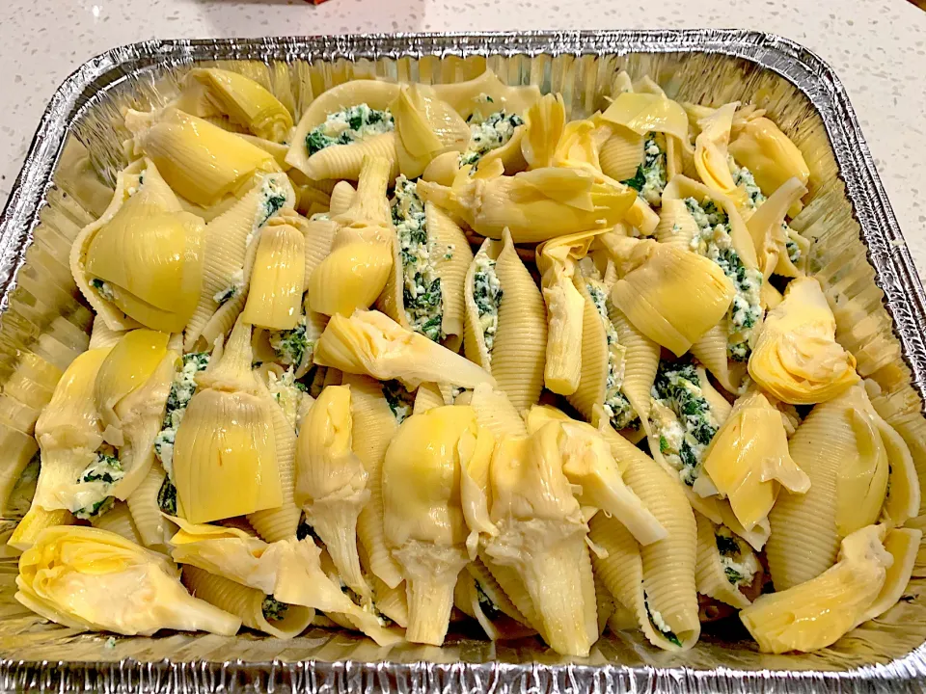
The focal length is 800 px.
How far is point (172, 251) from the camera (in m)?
0.293
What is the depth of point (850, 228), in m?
0.314
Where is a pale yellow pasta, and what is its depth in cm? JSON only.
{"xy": [372, 459], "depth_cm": 26.6}
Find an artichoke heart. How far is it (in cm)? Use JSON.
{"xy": [430, 511], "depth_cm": 24.8}
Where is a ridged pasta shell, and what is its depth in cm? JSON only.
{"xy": [667, 550], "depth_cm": 25.5}
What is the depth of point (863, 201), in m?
0.315
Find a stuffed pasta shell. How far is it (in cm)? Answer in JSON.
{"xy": [505, 321], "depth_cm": 29.0}
